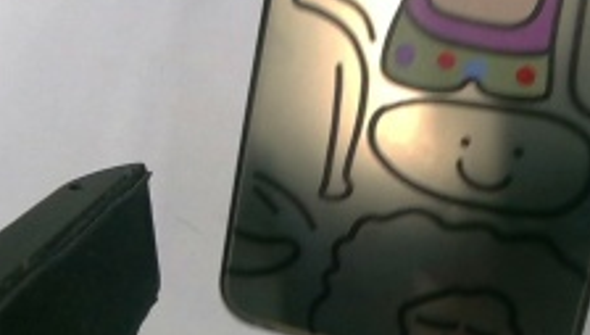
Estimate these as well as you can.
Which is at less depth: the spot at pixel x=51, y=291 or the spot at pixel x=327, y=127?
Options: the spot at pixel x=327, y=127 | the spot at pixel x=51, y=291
the spot at pixel x=51, y=291
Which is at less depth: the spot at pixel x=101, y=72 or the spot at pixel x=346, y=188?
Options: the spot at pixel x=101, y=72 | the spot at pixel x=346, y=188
the spot at pixel x=346, y=188
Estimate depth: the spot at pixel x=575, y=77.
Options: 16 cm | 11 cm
11 cm
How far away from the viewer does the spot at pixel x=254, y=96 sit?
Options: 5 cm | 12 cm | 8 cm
12 cm
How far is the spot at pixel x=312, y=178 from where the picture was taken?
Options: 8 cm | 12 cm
12 cm
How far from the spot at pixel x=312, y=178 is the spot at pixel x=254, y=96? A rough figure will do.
2 cm
